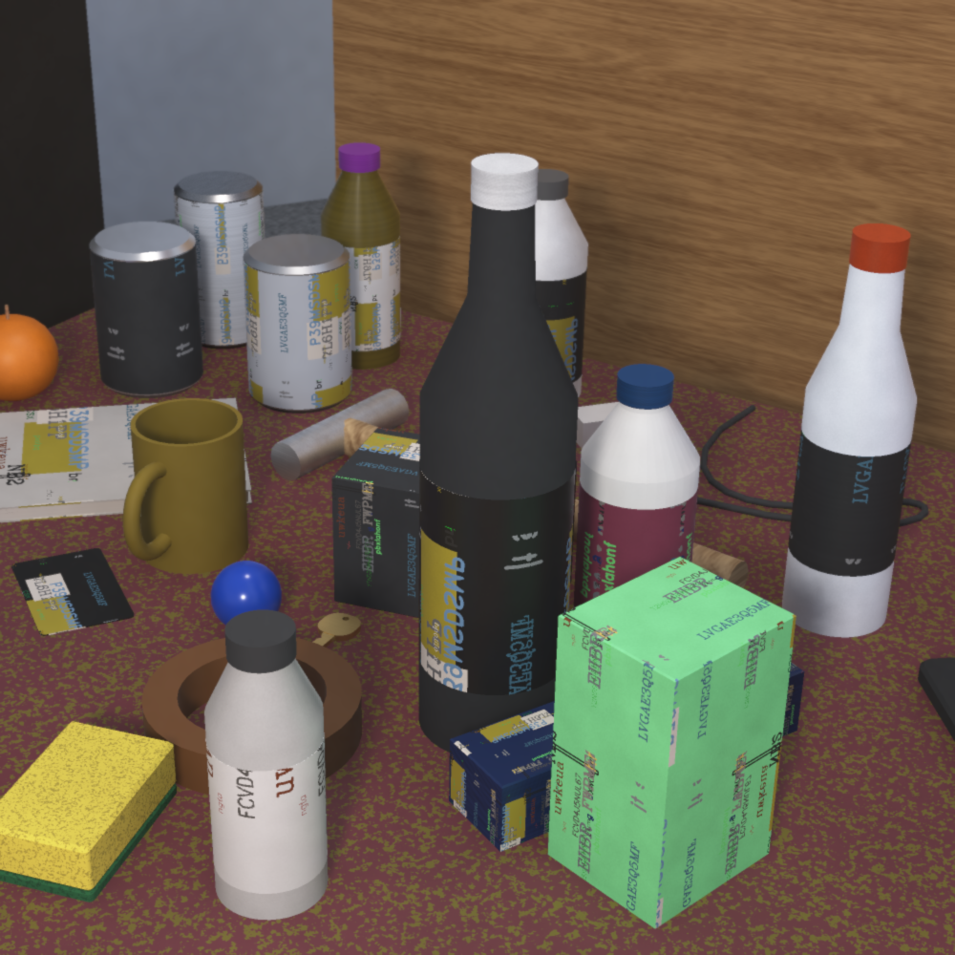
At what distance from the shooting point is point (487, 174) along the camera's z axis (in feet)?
2.610

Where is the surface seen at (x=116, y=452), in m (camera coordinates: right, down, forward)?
(-0.238, -0.017, 1.189)

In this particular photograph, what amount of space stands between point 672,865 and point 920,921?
11.8 centimetres

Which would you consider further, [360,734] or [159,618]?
[159,618]

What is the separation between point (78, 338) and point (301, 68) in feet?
10.330

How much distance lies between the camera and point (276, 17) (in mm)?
4317

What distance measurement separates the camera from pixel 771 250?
4.857 ft

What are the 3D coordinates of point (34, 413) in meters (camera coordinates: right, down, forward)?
(-0.305, -0.044, 1.239)

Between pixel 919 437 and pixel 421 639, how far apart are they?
69.6cm

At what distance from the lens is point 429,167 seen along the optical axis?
1634mm

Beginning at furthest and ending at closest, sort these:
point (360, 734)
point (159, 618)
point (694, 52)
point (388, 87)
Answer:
1. point (388, 87)
2. point (694, 52)
3. point (159, 618)
4. point (360, 734)

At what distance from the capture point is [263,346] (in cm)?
125.1

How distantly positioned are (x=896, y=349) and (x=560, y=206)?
34.8cm

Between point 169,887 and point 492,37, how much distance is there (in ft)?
3.056

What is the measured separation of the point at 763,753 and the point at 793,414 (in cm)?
51.0

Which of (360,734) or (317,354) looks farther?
(317,354)

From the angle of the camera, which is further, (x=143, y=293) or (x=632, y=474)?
(x=143, y=293)

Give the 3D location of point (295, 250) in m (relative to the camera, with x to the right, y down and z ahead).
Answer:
(-0.126, -0.158, 1.248)

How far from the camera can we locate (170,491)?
3.432 ft

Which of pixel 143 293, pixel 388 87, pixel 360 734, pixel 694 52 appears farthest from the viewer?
pixel 388 87

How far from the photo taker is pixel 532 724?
0.874 metres

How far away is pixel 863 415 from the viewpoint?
3.141 feet

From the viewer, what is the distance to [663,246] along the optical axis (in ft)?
5.033
